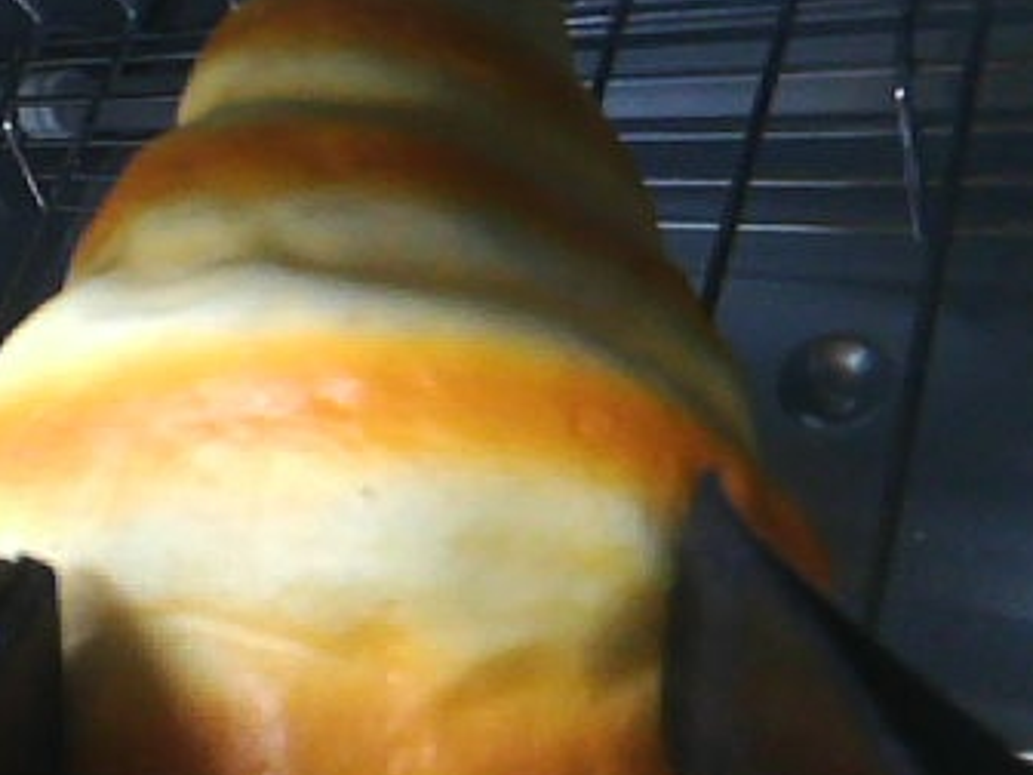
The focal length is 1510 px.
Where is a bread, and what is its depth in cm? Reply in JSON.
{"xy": [361, 416], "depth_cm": 10.3}
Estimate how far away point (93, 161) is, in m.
0.32
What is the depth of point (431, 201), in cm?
11.6
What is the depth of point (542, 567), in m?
0.10
